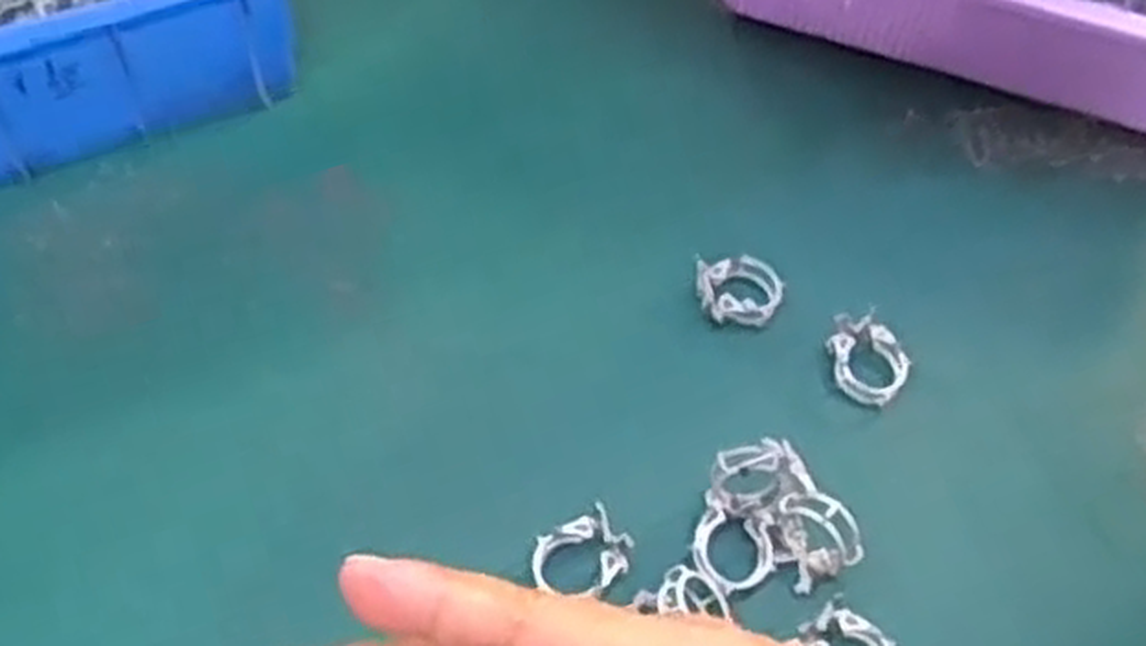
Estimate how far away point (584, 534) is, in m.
0.371
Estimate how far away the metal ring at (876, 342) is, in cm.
42.6
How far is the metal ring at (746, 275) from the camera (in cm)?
43.9
